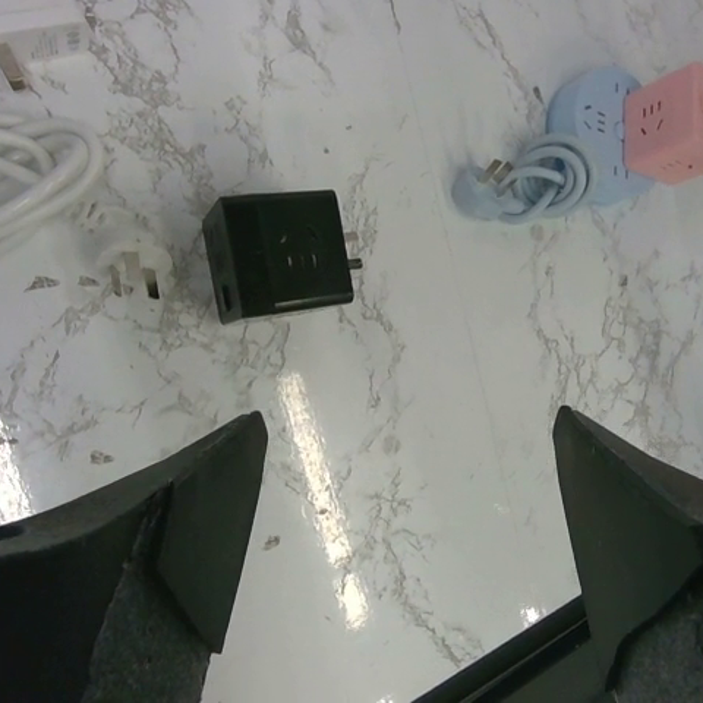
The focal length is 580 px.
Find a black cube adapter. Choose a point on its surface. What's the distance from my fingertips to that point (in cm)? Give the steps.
Where the fingertips would meet: pixel (407, 425), depth: about 14.9 cm
Black cube adapter: pixel (277, 254), depth: about 27.8 cm
Forward = object depth - fingertip depth = 27.8 - 14.9 = 12.9 cm
Right of the fingertips: about -6.5 cm
Down from the fingertips: about -6.7 cm
Straight-line distance = sqrt(forward^2 + right^2 + down^2) = sqrt(12.9^2 + (-6.5)^2 + (-6.7)^2) = 15.9 cm
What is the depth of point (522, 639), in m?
0.421
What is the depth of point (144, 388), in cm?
30.2
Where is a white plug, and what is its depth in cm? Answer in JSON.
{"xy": [129, 277], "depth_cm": 27.8}
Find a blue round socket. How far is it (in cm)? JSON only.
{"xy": [589, 123], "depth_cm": 41.9}
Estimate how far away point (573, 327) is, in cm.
44.9
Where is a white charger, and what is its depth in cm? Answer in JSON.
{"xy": [18, 30], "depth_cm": 25.2}
